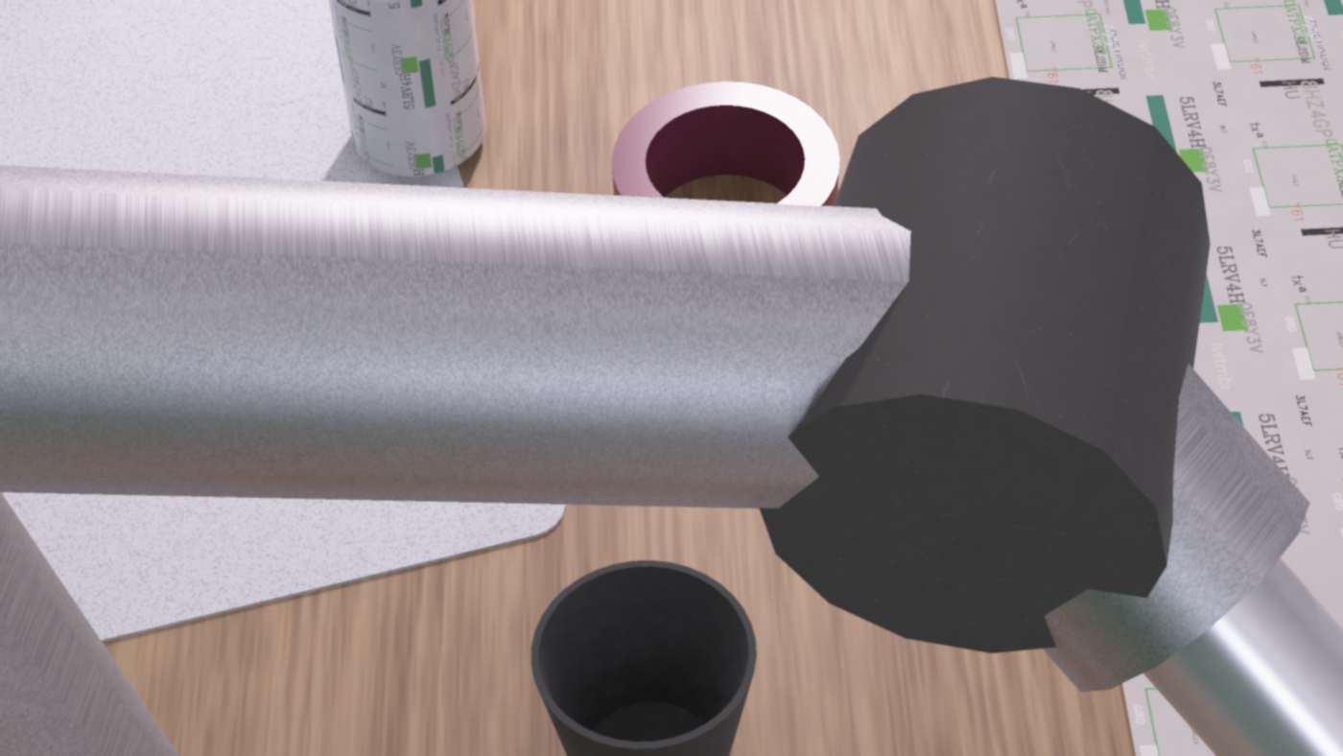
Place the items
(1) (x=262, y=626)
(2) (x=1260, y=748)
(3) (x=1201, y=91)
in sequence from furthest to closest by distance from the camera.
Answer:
(3) (x=1201, y=91)
(1) (x=262, y=626)
(2) (x=1260, y=748)

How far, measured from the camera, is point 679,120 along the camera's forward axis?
1.19 metres

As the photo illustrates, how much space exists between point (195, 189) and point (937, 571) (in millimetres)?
182

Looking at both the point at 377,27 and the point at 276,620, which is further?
the point at 377,27

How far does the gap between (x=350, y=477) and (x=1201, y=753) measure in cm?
145.5

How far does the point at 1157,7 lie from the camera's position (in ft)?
7.93

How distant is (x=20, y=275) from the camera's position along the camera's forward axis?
1.607ft

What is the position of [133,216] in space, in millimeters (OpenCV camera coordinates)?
(-109, -33, 503)

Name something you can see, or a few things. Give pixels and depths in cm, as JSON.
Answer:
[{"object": "cup", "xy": [645, 662], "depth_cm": 101.2}]

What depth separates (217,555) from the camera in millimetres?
1084

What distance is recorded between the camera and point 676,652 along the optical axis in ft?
3.30

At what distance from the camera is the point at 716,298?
52.2cm

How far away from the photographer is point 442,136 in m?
1.21

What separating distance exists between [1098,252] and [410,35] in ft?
2.19

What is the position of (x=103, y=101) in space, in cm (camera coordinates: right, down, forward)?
(-29.3, -14.3, 127.5)

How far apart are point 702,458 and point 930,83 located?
772 mm

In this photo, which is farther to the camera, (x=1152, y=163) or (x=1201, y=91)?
(x=1201, y=91)

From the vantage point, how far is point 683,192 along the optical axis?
122.4cm
